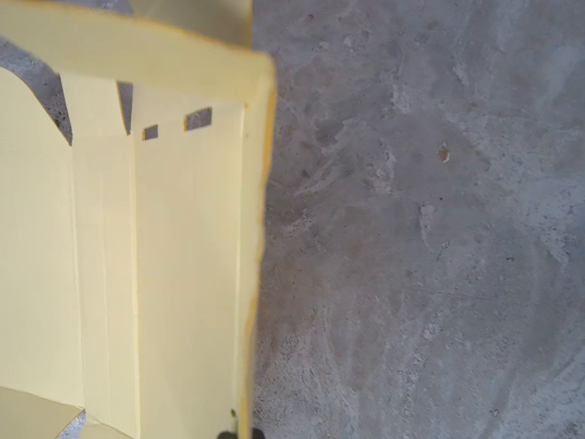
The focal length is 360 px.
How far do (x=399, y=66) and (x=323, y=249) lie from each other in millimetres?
126

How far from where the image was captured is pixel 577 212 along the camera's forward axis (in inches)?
10.07

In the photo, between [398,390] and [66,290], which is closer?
[66,290]

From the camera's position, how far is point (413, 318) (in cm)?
23.8

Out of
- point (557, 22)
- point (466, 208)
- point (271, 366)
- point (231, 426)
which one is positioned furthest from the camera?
point (557, 22)

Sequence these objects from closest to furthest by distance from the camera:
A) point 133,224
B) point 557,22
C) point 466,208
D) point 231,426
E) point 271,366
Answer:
point 231,426, point 133,224, point 271,366, point 466,208, point 557,22

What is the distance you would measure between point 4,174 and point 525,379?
319mm

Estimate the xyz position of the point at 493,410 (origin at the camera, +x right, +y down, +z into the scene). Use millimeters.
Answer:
(117, 107, 233)

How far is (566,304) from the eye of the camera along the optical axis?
9.70 inches

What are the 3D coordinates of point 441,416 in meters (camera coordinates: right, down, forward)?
(0.087, 0.112, 0.231)

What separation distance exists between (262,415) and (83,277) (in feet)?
0.437

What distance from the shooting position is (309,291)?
0.236m

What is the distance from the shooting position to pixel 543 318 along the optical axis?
0.244 m

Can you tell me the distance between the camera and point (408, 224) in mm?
247

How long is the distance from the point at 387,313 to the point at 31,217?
21.4 centimetres

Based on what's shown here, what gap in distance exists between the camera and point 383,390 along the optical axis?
0.230 meters

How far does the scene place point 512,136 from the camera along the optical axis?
261 mm

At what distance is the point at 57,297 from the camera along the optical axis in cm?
17.8

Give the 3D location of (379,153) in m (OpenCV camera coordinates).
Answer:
(0.054, -0.039, 0.253)

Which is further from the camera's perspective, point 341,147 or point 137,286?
point 341,147

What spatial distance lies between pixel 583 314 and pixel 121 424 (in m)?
0.273

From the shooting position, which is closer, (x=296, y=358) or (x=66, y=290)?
(x=66, y=290)

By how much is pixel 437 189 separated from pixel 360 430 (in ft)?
0.486
